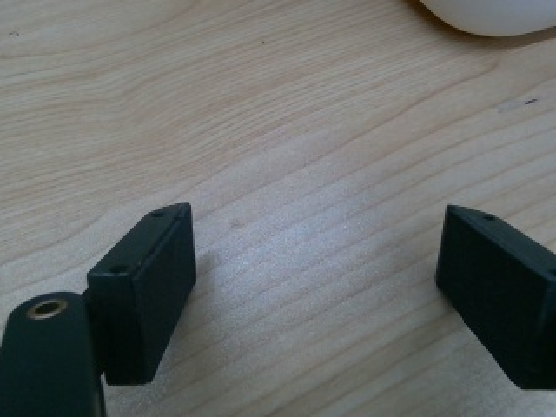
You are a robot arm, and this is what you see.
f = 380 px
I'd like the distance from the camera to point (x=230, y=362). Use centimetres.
The camera is separated from point (x=230, y=362) by 9.7 cm.
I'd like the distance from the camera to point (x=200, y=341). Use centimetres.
The camera is separated from point (x=200, y=341) by 10.0 cm.
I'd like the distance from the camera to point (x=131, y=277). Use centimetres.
The camera is separated from point (x=131, y=277) by 6.3 cm.
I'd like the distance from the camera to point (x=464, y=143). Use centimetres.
The camera is separated from point (x=464, y=143) by 13.0 cm.
